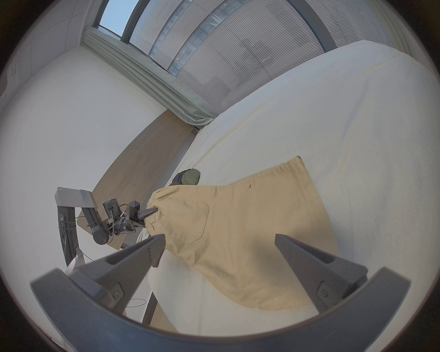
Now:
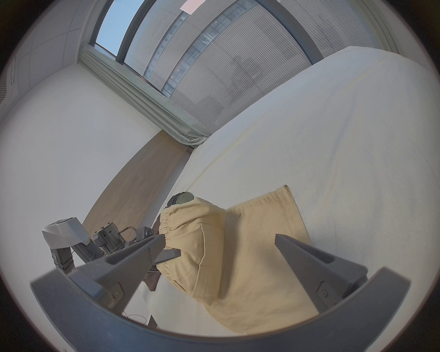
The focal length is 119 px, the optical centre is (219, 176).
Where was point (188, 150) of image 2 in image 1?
[193, 131]
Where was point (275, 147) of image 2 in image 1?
[286, 123]
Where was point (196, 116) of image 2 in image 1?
[202, 96]
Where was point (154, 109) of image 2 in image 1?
[160, 88]
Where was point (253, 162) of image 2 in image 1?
[263, 137]
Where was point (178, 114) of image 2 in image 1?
[185, 93]
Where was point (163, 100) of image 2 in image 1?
[170, 79]
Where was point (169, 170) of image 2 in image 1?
[174, 150]
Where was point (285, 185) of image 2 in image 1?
[298, 156]
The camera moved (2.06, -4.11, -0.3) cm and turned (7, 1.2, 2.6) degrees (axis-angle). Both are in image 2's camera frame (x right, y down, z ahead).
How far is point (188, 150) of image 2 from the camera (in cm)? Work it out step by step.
Match in image 1: (193, 131)
Lens distortion: small
Corrected for the turn = (193, 131) rotated by (-7, -1.2, -2.6) degrees = (190, 148)
Parallax in x = 190 − 188 = 2 px, too small to triangulate
Depth ≈ 142.8 cm
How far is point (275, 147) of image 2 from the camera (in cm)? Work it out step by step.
Match in image 1: (286, 123)
Lens distortion: too large to triangulate
Depth ≈ 34.7 cm
